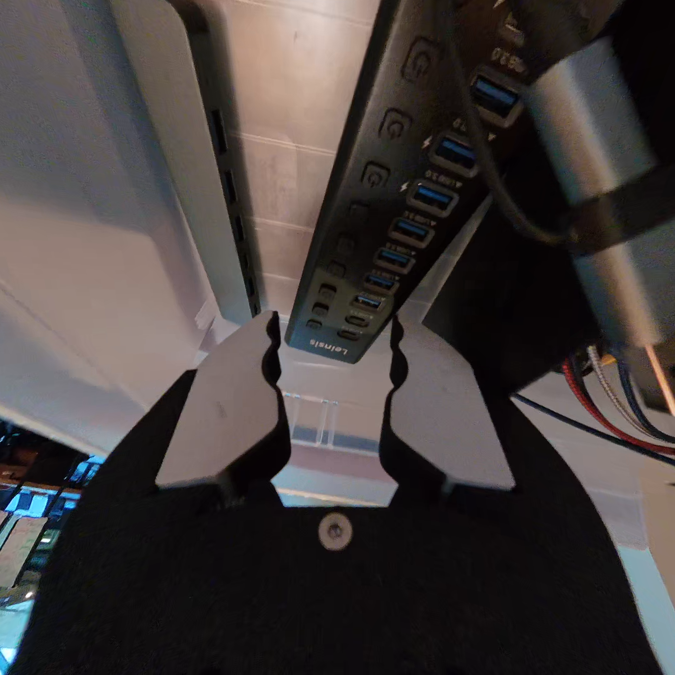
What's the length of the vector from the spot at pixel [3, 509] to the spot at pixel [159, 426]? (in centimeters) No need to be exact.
304 cm
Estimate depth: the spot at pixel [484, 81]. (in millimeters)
The depth is 69 mm.
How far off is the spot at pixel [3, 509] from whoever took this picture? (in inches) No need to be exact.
About 74 in from the camera.
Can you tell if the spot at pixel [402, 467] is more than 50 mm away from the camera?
Yes
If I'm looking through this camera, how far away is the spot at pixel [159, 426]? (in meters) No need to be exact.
Somewhere near 0.07 m.
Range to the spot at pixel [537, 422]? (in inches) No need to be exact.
About 7 in.
